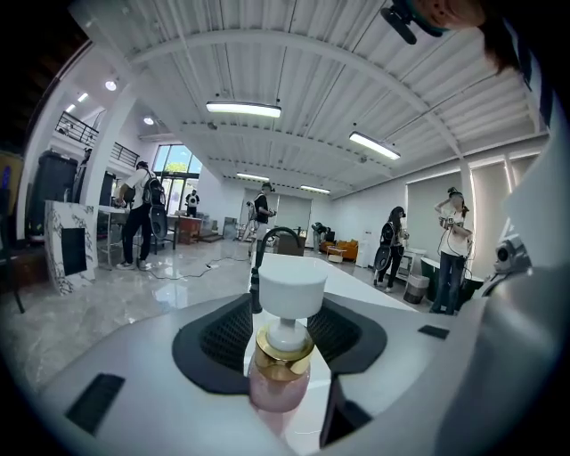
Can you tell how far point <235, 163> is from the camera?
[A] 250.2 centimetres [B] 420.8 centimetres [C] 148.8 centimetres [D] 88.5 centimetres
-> B
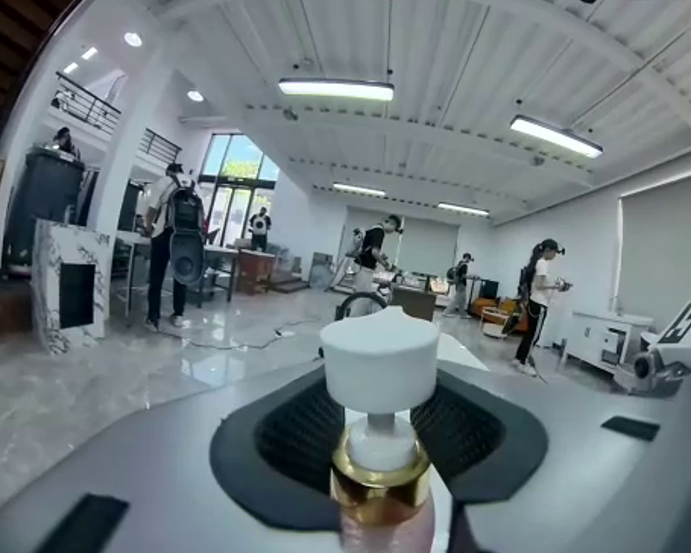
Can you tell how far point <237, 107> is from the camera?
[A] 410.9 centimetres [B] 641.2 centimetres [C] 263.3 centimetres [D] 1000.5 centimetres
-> C
